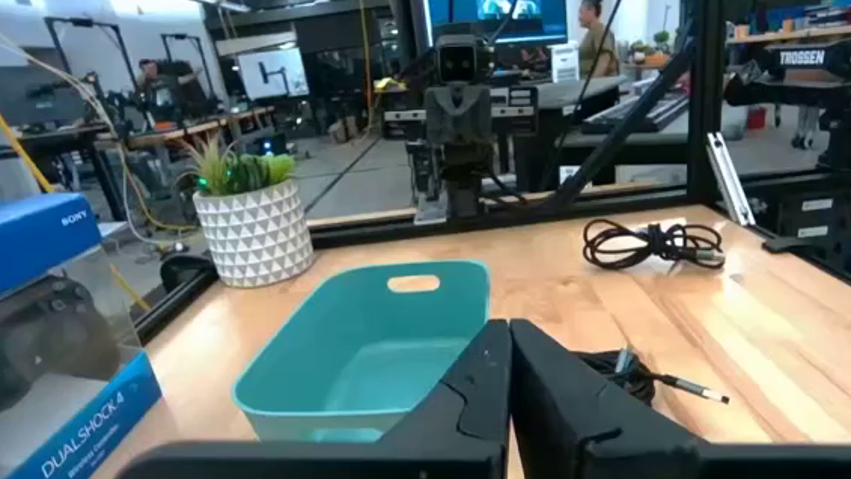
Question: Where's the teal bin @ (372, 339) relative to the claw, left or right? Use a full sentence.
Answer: Aligning the TCP with the teal bin @ (372, 339) requires a shift to the left.

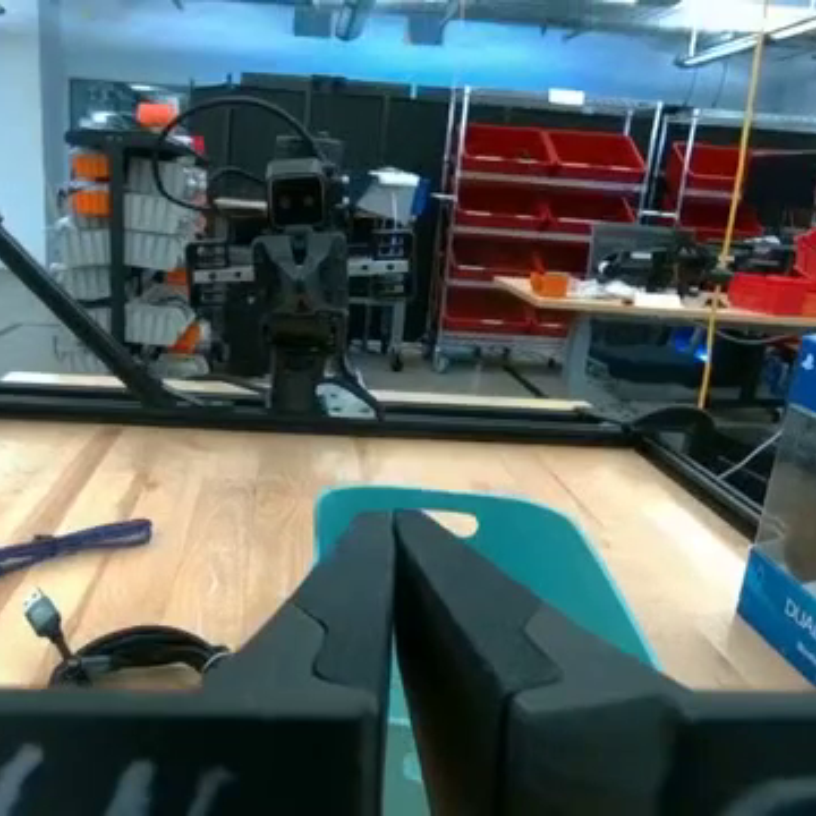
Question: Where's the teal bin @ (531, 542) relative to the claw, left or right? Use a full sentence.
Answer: Aligning the TCP with the teal bin @ (531, 542) requires a shift to the right.

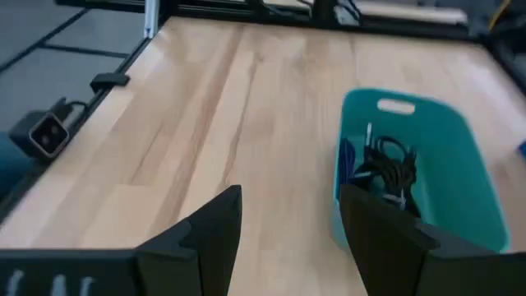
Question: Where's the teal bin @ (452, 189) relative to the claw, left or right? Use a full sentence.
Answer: Aligning the TCP with the teal bin @ (452, 189) requires a shift to the right.

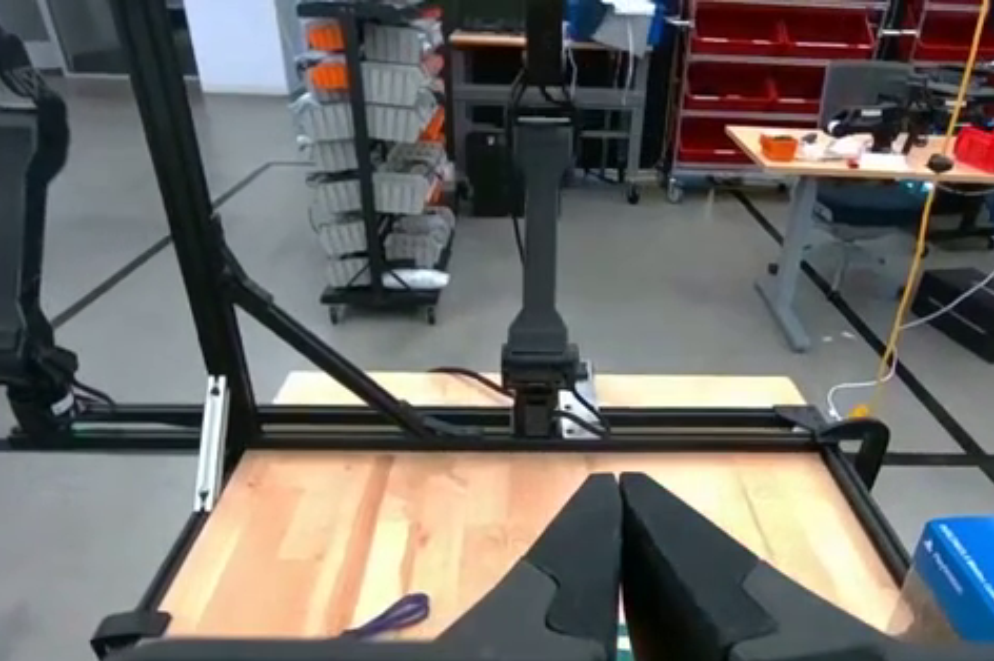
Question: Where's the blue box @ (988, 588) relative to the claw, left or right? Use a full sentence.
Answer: Aligning the TCP with the blue box @ (988, 588) requires a shift to the right.

